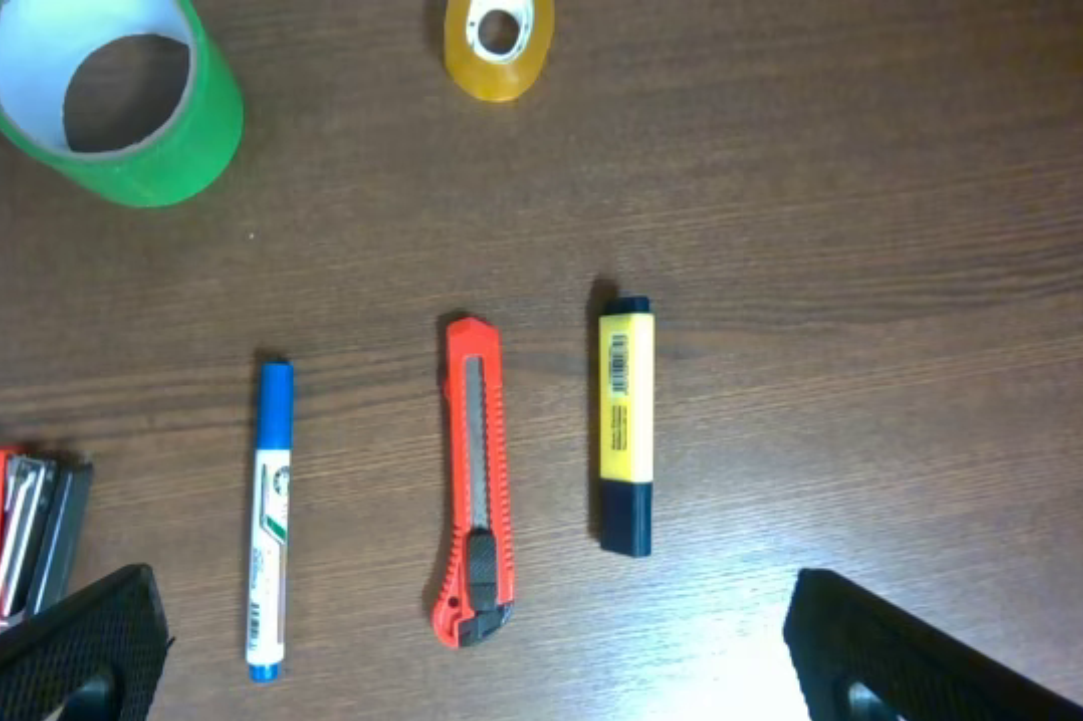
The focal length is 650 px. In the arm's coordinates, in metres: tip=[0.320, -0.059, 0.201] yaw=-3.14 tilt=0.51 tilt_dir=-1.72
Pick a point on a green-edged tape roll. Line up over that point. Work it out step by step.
Green-edged tape roll: pixel (37, 37)
Spot straight below the gripper: (444, 466)
Gap right in the image: about -0.174 m
Gap up in the image: about 0.180 m
Image right, in the arm's axes = (cos(yaw), sin(yaw)) = (cos(-3.14), sin(-3.14)) = (-1.000, -0.002)
Image up, in the arm's axes = (-sin(yaw), cos(yaw)) = (0.002, -1.000)
Move = gap right * image right + gap up * image up = -0.174 * (-1.000, -0.002) + 0.180 * (0.002, -1.000) = (0.174, -0.180) m
New position = tip + move = (0.320, -0.059) + (0.174, -0.180) = (0.494, -0.239) m
Length of the move = sqrt(0.174^2 + (-0.180)^2) = 0.250 m
Lined up before the move (within 0.02 m)? 0.250 >= 0.02, so no
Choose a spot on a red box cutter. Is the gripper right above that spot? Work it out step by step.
Red box cutter: pixel (475, 601)
Spot straight below the gripper: (444, 466)
Gap right in the image: about 0.014 m
Gap up in the image: about -0.059 m
Image right, in the arm's axes = (cos(yaw), sin(yaw)) = (cos(-3.14), sin(-3.14)) = (-1.000, -0.002)
Image up, in the arm's axes = (-sin(yaw), cos(yaw)) = (0.002, -1.000)
Move = gap right * image right + gap up * image up = 0.014 * (-1.000, -0.002) + (-0.059) * (0.002, -1.000) = (-0.014, 0.059) m
New position = tip + move = (0.320, -0.059) + (-0.014, 0.059) = (0.306, 0.000) m
Length of the move = sqrt((-0.014)^2 + 0.059^2) = 0.061 m
Lined up (within 0.02 m)? 0.061 >= 0.02, so no
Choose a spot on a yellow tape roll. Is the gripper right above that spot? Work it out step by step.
Yellow tape roll: pixel (493, 73)
Spot straight below the gripper: (444, 466)
Gap right in the image: about 0.020 m
Gap up in the image: about 0.182 m
Image right, in the arm's axes = (cos(yaw), sin(yaw)) = (cos(-3.14), sin(-3.14)) = (-1.000, -0.002)
Image up, in the arm's axes = (-sin(yaw), cos(yaw)) = (0.002, -1.000)
Move = gap right * image right + gap up * image up = 0.020 * (-1.000, -0.002) + 0.182 * (0.002, -1.000) = (-0.020, -0.182) m
New position = tip + move = (0.320, -0.059) + (-0.020, -0.182) = (0.300, -0.241) m
Length of the move = sqrt((-0.020)^2 + (-0.182)^2) = 0.183 m
Lined up (within 0.02 m)? 0.183 >= 0.02, so no
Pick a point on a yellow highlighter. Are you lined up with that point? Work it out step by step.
Yellow highlighter: pixel (627, 324)
Spot straight below the gripper: (444, 466)
Gap right in the image: about 0.081 m
Gap up in the image: about 0.065 m
Image right, in the arm's axes = (cos(yaw), sin(yaw)) = (cos(-3.14), sin(-3.14)) = (-1.000, -0.002)
Image up, in the arm's axes = (-sin(yaw), cos(yaw)) = (0.002, -1.000)
Move = gap right * image right + gap up * image up = 0.081 * (-1.000, -0.002) + 0.065 * (0.002, -1.000) = (-0.081, -0.065) m
New position = tip + move = (0.320, -0.059) + (-0.081, -0.065) = (0.239, -0.124) m
Length of the move = sqrt((-0.081)^2 + (-0.065)^2) = 0.104 m
Lined up (within 0.02 m)? 0.104 >= 0.02, so no
